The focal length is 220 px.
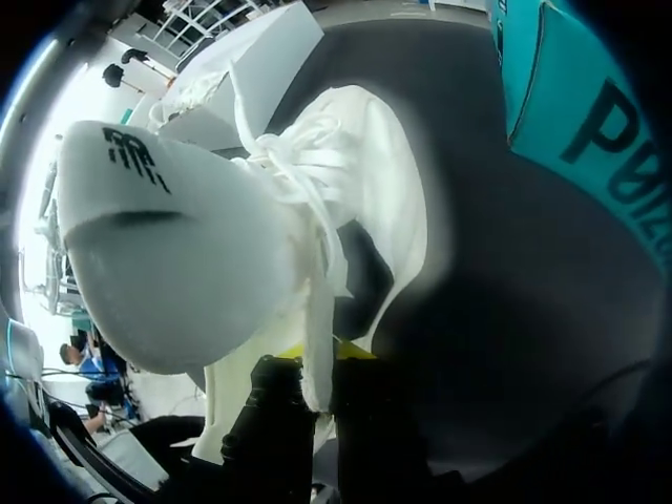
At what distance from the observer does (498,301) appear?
5.19 inches

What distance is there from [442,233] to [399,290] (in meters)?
0.057

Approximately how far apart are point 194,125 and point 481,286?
0.371m

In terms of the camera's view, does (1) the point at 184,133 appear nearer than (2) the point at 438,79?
No

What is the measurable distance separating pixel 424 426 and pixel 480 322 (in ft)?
0.336

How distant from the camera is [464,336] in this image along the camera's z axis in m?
0.139

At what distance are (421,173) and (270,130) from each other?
20.4 cm

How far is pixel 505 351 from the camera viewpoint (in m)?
0.121

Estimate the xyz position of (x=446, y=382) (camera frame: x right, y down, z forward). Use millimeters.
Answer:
(94, 104, 138)

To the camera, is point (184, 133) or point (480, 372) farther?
point (184, 133)

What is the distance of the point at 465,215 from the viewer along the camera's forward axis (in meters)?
0.152

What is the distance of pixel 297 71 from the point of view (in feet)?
0.865

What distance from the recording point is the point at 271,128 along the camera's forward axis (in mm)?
257

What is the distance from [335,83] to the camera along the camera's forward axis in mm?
228

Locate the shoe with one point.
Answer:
[209, 231]

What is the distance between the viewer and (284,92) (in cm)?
26.1

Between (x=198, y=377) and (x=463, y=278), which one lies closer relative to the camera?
(x=463, y=278)

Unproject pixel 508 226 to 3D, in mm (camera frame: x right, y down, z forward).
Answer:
(145, -22, 135)
